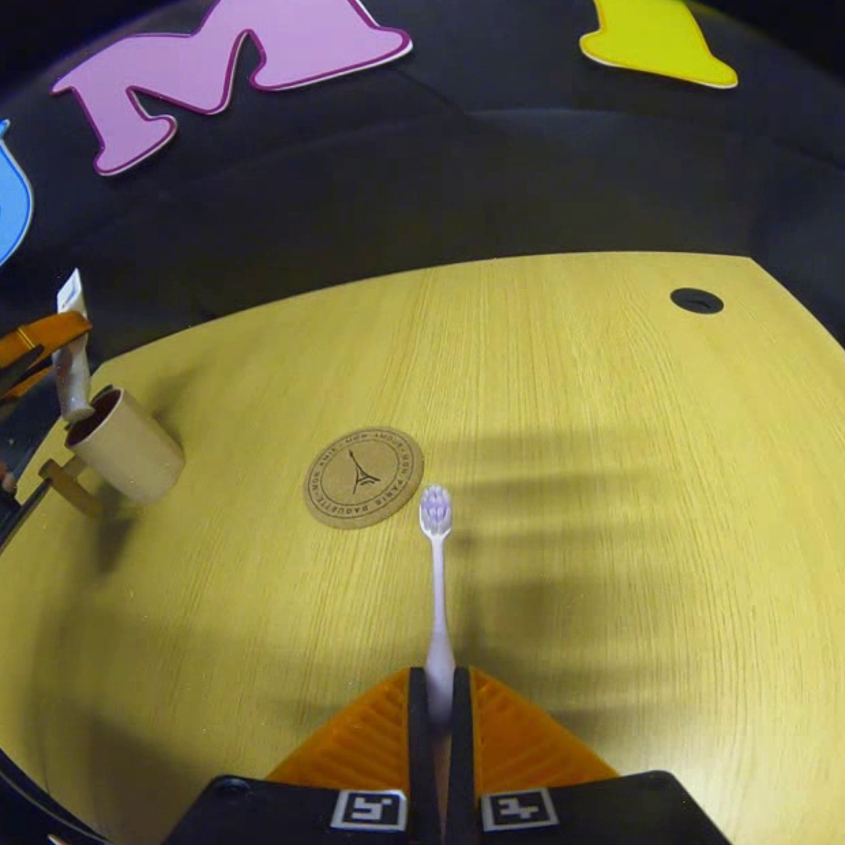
Find the true width of the round cork coaster. In centimetres, please.
Approximately 9.4 cm.
What's the depth of the round cork coaster in this frame (centimetres)?
That's 31.5 cm.
Give me the direct distance from the beige cup at [124, 443] to the round cork coaster at [361, 476]. In centimetres, please.
Roughly 21.5 cm in a straight line.
How far is the tube at [70, 378] away from the wooden table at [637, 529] (centimetres)?
Straight line: 44.4 cm.
